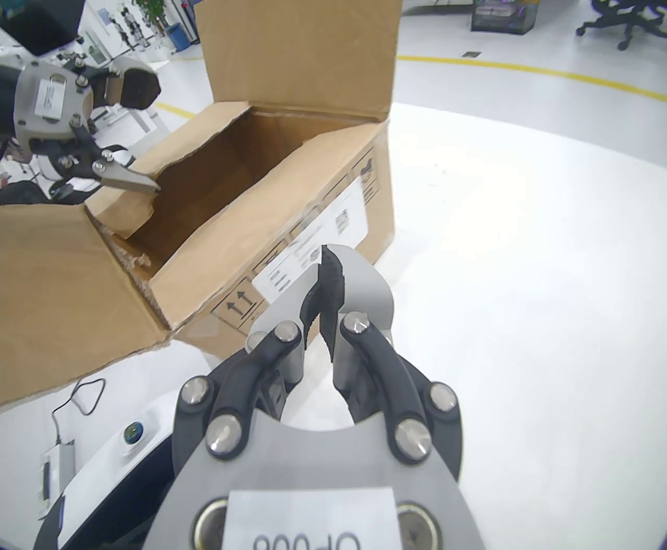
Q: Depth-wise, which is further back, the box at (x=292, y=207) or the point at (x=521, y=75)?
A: The point at (x=521, y=75)
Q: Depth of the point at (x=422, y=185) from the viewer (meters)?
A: 0.375 m
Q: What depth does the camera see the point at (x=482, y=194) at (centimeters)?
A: 33.5 cm
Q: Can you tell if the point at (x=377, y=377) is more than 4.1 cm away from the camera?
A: Yes
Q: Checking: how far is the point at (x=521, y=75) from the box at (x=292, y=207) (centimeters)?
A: 218.9 cm
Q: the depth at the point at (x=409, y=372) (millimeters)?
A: 73 mm
